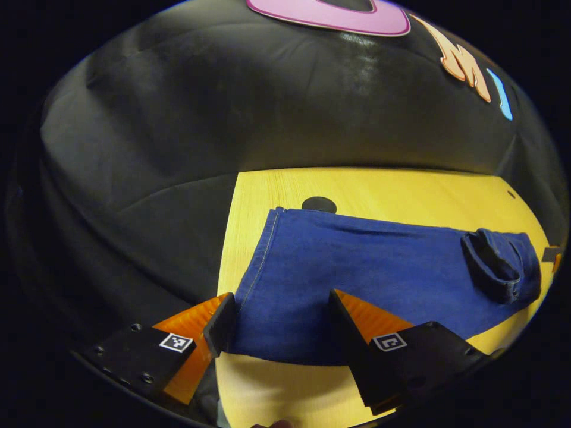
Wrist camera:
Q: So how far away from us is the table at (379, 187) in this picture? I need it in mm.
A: About 330 mm from the camera.
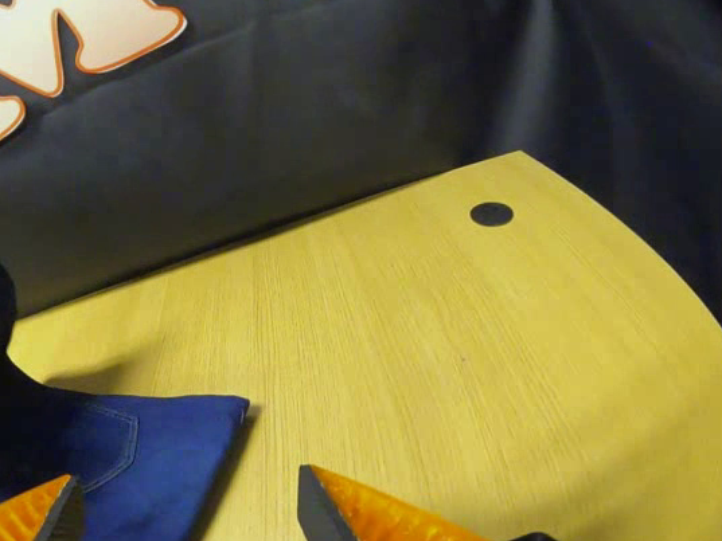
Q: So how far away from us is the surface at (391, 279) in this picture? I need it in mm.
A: About 473 mm from the camera.
